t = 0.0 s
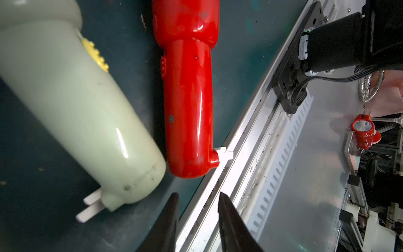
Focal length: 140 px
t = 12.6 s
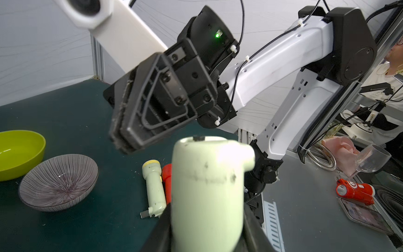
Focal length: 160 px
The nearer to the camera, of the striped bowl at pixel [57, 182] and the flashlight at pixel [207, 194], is the flashlight.
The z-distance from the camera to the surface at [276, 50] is 23.8 centimetres.
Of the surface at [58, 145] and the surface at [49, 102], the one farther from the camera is the surface at [49, 102].
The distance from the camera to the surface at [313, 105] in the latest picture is 31.0 centimetres.
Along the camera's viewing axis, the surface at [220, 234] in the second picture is 6.7 centimetres out.
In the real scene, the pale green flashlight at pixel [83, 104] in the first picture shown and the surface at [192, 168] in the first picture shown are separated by 7.0 centimetres, point to point.
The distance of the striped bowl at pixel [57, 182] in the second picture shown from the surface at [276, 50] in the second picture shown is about 47.1 centimetres.
